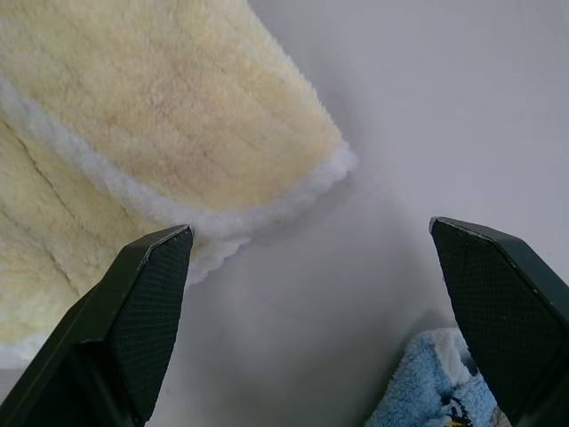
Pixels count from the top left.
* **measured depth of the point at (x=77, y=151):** 96 mm.
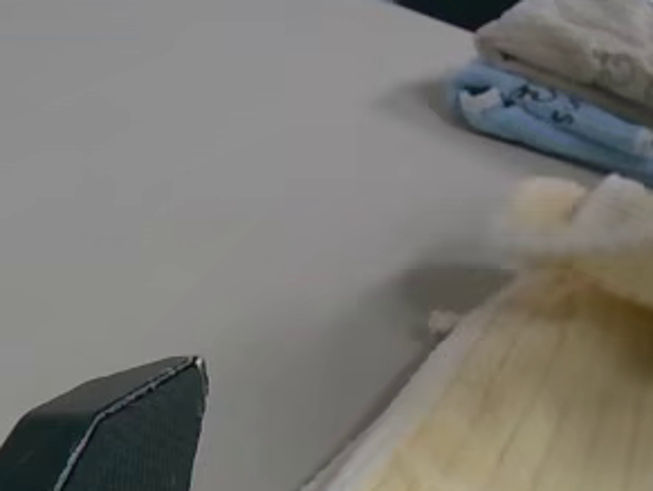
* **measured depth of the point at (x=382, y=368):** 283 mm.
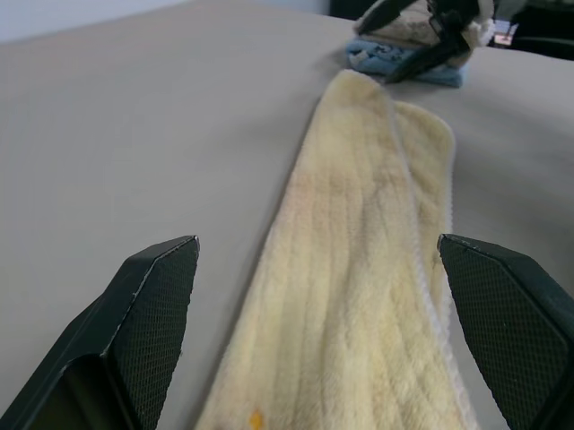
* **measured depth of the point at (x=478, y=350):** 82 mm.
